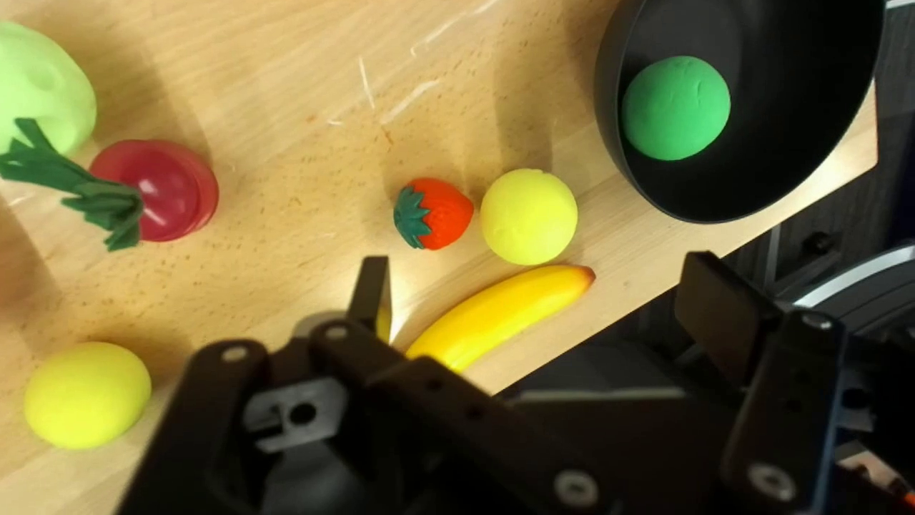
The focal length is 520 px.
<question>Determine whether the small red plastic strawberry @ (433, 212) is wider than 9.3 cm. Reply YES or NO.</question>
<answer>NO.</answer>
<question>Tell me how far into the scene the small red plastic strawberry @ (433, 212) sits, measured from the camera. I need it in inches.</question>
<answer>Roughly 11.7 in.</answer>
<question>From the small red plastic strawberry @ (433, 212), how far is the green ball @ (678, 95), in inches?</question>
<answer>Roughly 5.9 in.</answer>
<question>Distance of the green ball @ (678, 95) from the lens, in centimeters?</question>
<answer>Roughly 29.2 cm.</answer>
